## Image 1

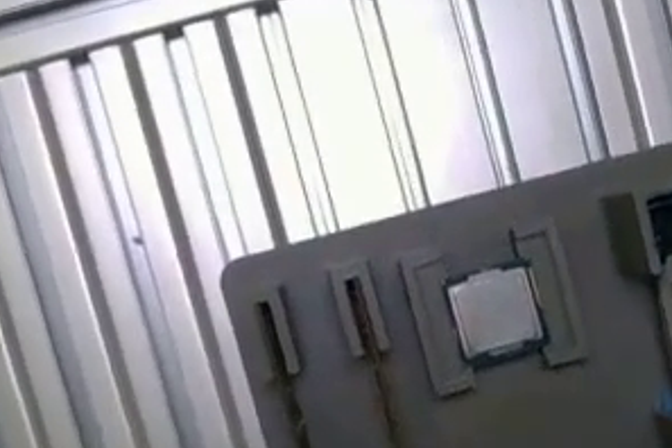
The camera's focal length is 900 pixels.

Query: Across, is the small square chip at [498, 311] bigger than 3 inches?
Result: No
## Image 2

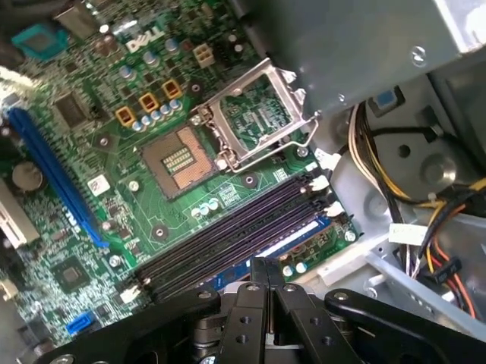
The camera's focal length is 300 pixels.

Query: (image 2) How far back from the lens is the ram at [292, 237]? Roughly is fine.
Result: About 8 inches
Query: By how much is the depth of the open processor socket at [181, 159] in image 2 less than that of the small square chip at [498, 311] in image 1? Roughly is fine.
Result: 6 inches
